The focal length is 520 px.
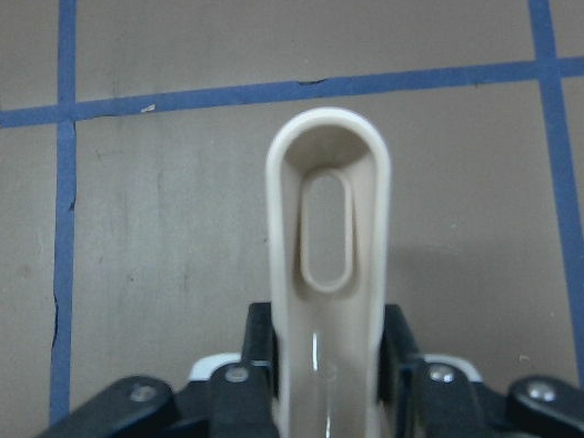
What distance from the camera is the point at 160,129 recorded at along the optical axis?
10.34 inches

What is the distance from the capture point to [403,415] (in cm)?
12.1

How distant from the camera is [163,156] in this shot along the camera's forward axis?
0.854 feet

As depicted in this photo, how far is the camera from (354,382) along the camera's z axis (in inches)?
6.12

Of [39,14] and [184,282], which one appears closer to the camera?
[184,282]

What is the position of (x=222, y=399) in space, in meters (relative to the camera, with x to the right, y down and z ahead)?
(-0.013, 0.035, 0.099)

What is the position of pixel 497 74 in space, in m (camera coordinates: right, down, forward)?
(0.098, -0.069, 0.246)

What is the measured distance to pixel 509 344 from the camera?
0.227 m

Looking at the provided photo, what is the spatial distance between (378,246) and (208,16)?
7.11 inches

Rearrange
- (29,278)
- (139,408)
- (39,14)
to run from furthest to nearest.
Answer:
(39,14) → (29,278) → (139,408)

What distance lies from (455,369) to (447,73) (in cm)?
17.7

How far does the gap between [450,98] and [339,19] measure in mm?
68

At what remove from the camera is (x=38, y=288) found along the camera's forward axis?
258 mm

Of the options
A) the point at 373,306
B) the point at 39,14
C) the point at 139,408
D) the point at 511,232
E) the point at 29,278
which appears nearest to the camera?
the point at 139,408

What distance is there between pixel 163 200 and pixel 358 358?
0.465ft

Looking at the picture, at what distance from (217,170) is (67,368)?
12.0 centimetres

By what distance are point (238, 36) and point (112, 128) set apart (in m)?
0.080

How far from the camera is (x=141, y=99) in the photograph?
0.267m

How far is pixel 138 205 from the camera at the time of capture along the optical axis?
258 millimetres

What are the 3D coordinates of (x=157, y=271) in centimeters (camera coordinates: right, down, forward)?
(-6.5, 2.5, 25.1)

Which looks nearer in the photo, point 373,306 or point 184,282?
point 373,306

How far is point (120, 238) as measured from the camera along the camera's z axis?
25.6 centimetres

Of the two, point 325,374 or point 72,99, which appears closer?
point 325,374
